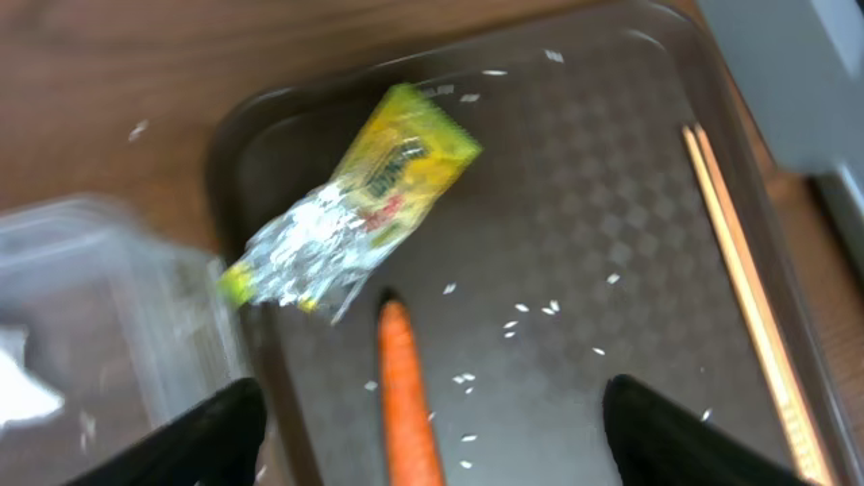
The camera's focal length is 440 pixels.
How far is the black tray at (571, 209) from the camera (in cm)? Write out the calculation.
Physical span ≈ 31.2 cm
Edge pixels: (255, 364), (775, 229)
Span in the image = √((775 - 255)² + (364 - 229)²) = 537 px
Distance = focal length × physical span / span in the image = 440 × 31.2 / 537 = 25.6 cm
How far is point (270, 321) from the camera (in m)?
0.237
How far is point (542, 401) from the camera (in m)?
0.245
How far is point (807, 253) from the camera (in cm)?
26.6
